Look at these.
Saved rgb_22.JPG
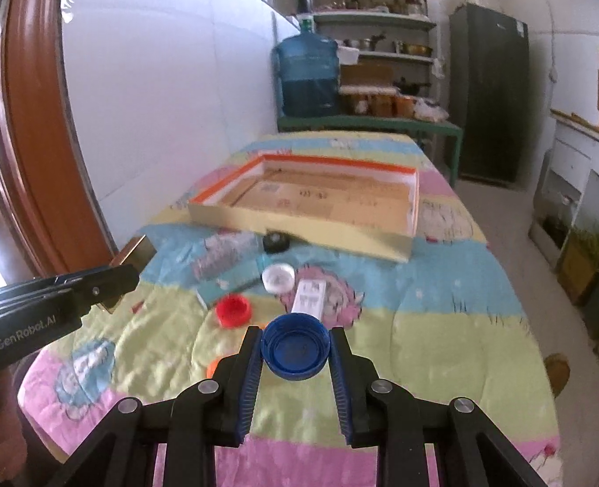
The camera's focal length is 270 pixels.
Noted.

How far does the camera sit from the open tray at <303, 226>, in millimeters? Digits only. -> 305
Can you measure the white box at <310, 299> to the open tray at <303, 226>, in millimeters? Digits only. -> 103
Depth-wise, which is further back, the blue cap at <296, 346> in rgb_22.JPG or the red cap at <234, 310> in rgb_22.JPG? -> red cap
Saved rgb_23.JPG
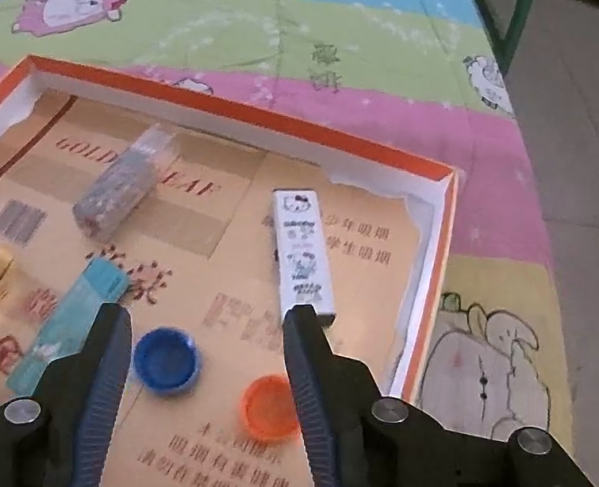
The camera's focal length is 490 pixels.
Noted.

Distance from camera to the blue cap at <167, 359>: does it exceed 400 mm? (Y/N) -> N
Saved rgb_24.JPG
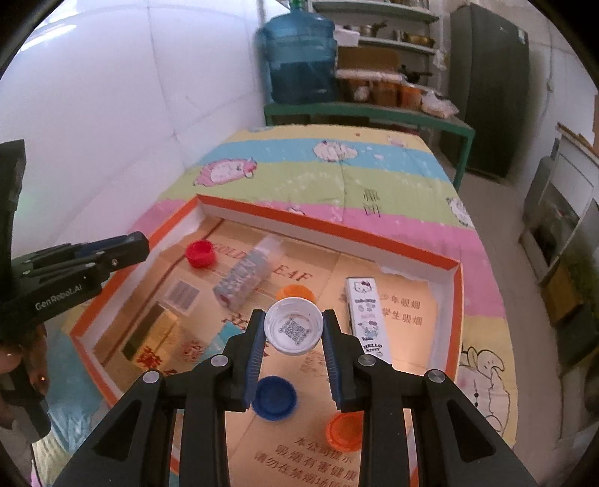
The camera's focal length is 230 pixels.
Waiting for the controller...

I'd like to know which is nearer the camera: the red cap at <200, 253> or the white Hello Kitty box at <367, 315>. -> white Hello Kitty box
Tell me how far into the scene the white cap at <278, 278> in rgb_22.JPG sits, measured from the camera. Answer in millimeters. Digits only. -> 263
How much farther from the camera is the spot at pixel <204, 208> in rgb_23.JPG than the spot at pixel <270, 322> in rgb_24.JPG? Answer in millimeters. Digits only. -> 151
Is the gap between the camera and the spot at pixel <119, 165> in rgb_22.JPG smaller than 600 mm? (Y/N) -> Y
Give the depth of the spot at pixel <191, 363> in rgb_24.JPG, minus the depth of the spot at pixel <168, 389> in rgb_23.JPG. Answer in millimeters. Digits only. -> -50
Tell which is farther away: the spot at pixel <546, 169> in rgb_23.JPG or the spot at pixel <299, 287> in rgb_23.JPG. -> spot at pixel <546, 169> in rgb_23.JPG
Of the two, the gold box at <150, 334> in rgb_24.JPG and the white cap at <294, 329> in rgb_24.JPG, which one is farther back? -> gold box
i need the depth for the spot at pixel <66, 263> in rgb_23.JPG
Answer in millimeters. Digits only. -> 239
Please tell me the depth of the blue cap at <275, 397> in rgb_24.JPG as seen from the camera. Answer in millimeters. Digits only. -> 129
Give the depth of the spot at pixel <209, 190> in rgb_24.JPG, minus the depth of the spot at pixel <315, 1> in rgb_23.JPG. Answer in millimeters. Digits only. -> -73
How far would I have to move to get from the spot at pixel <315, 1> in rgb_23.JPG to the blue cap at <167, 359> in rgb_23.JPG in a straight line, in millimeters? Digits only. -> 343
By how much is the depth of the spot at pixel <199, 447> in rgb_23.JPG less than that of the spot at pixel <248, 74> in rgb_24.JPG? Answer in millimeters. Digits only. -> 366
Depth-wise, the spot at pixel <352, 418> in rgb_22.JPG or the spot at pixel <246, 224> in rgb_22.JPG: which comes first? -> spot at pixel <352, 418> in rgb_22.JPG
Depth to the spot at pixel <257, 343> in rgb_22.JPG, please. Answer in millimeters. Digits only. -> 100
